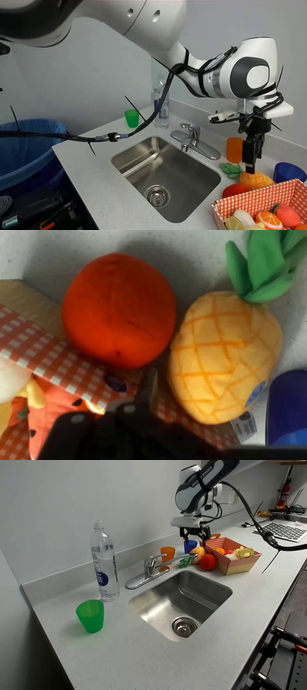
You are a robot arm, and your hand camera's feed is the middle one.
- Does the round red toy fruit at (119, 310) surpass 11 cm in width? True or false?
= False.
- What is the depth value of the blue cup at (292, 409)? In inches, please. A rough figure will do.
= 9
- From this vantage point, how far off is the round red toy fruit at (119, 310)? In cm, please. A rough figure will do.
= 19
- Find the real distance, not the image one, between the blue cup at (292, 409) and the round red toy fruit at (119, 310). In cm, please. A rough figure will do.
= 15
